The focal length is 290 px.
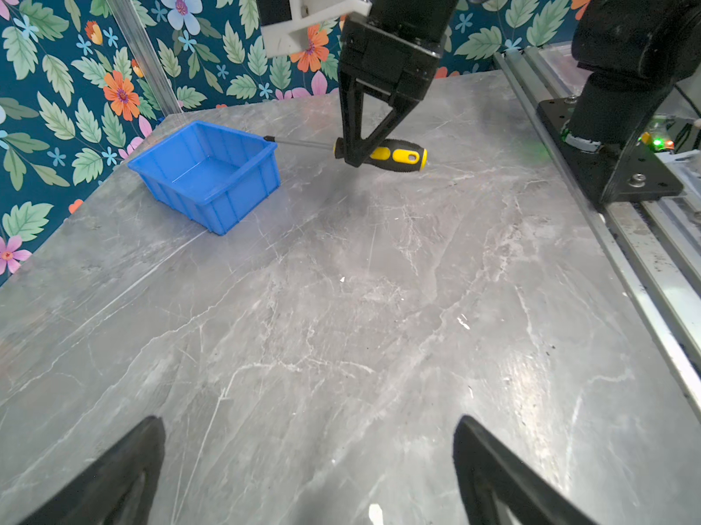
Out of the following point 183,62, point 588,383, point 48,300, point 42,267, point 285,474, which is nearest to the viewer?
point 285,474

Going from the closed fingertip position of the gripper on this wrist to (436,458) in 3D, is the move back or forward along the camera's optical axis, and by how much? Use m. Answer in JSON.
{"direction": "forward", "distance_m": 0.109}

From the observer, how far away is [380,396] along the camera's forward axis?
23.0 cm

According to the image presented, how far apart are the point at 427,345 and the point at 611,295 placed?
156 mm

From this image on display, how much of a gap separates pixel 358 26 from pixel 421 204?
0.207 meters

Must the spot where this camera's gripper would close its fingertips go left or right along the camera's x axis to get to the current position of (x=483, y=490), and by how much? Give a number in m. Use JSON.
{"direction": "right", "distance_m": 0.050}

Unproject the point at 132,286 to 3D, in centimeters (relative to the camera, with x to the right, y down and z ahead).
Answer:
(-27.1, 2.8, 33.2)

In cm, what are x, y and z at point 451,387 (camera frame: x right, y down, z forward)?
(7.3, 8.8, 23.1)

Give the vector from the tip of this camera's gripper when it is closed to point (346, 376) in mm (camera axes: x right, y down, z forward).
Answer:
(8, 36, 148)

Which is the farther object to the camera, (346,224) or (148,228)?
(148,228)

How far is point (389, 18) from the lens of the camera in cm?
19.7

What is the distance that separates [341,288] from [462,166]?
0.240m

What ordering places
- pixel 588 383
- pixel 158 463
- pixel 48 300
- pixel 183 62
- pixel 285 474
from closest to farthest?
pixel 158 463, pixel 285 474, pixel 588 383, pixel 48 300, pixel 183 62

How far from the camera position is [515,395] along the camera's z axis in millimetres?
224

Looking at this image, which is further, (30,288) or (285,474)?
(30,288)

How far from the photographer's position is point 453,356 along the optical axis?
246mm

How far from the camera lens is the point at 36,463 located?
8.33 inches

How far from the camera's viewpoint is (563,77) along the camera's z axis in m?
0.508

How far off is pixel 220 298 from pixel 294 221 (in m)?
0.132

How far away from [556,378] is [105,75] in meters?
0.825

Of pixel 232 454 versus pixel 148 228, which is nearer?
pixel 232 454

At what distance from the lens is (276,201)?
0.412 metres

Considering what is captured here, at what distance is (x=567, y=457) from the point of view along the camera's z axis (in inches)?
7.87

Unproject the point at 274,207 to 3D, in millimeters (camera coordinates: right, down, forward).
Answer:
(-110, -72, 403)

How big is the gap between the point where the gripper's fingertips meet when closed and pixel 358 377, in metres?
0.153

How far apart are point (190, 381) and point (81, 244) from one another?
33.4 cm

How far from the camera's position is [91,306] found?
318 millimetres
